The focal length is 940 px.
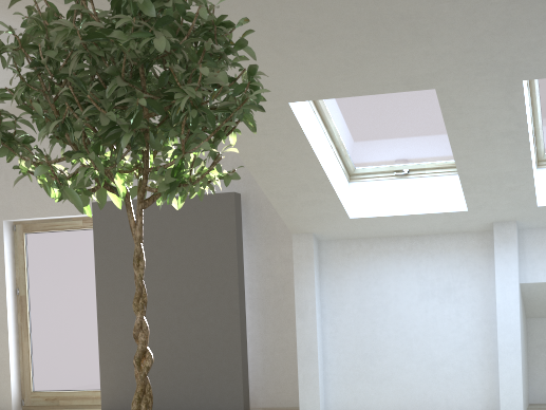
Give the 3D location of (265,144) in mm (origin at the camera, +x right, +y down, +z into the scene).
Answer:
(-51, -458, 7341)

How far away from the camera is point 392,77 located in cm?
641

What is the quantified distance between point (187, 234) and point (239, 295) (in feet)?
2.78

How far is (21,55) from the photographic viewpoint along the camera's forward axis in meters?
2.54

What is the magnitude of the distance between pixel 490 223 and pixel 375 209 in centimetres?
103

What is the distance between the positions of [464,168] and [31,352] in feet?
19.2

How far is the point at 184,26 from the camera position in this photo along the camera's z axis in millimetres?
2761

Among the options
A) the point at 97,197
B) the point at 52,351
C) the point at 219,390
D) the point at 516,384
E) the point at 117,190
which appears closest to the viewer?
the point at 117,190

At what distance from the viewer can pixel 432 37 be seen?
5.99m

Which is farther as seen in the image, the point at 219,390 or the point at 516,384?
the point at 219,390

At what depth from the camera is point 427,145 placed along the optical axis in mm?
7880

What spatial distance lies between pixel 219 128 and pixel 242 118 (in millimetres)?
151

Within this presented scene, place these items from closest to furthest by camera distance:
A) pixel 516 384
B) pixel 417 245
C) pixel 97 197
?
pixel 97 197 < pixel 516 384 < pixel 417 245

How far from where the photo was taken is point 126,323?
997 cm

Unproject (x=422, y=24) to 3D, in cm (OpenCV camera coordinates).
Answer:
(93, -110, 589)

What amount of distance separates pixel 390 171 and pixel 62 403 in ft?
16.1

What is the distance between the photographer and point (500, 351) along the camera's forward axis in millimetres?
8042

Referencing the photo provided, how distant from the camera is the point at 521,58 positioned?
609cm

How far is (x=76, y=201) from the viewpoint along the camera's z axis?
2487 millimetres

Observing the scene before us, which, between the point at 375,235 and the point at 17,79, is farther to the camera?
the point at 17,79

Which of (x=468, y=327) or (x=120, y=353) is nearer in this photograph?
(x=468, y=327)

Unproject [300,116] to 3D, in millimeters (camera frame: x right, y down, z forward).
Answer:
(208, -643, 7066)

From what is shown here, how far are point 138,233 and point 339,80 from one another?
160 inches
